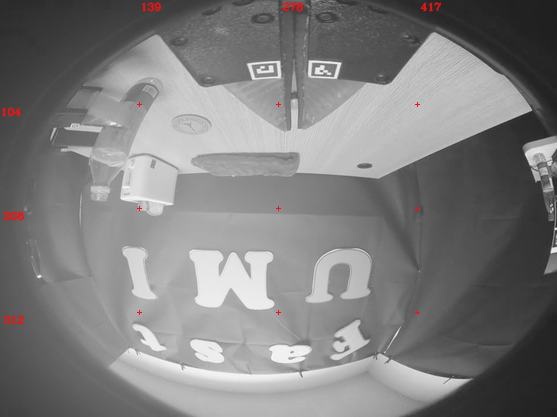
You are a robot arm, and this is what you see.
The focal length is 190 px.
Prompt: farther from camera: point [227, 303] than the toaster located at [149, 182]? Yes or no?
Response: Yes.

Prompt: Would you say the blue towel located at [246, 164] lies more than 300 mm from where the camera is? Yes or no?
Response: Yes.

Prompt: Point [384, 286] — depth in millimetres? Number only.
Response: 713

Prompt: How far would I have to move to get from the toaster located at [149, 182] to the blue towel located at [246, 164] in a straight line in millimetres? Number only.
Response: 313

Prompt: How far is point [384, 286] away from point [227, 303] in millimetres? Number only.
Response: 730

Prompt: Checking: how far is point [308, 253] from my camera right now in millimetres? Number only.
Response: 721

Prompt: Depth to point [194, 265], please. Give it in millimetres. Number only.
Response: 666

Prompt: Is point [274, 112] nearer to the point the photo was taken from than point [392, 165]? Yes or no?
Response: Yes.

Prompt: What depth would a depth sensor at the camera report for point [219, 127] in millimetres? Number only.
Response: 357

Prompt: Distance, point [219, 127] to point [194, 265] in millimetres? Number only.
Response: 594

